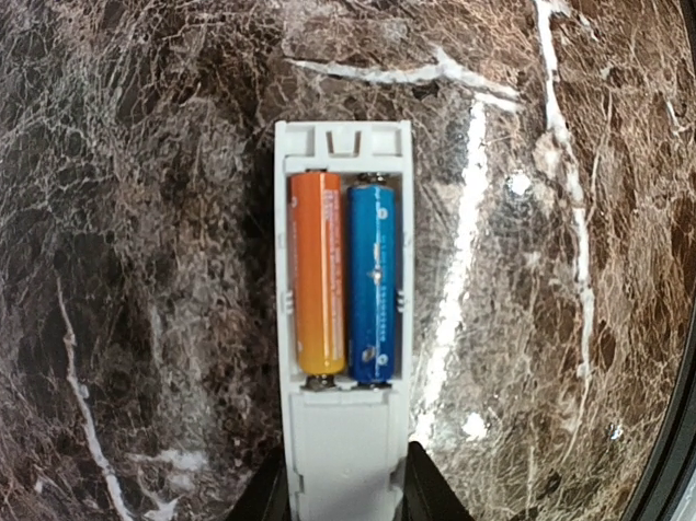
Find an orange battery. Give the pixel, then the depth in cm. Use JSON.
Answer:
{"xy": [317, 276], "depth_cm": 7.4}

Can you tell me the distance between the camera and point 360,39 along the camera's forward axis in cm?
9.9

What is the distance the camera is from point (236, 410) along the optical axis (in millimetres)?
99

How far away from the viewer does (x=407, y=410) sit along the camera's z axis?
7.8cm

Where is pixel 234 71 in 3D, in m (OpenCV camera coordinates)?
(-0.032, -0.054, 0.095)

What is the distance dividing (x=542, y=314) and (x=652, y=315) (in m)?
0.059

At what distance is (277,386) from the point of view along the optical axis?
0.100m

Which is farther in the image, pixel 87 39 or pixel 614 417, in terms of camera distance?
pixel 614 417

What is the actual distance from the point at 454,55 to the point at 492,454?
0.129 m

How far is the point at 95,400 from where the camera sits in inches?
3.73

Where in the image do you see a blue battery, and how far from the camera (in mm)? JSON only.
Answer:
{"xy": [373, 284], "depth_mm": 76}

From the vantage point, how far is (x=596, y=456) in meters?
0.114

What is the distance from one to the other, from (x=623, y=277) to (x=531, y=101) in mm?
70

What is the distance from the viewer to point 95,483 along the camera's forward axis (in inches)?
3.75

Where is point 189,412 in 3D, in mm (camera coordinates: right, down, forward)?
(-47, 45, 98)

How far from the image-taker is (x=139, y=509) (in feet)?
0.319

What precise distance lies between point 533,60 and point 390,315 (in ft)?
0.326

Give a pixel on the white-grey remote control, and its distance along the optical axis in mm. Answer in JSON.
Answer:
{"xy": [345, 446], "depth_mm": 78}

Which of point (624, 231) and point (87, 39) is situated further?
point (624, 231)
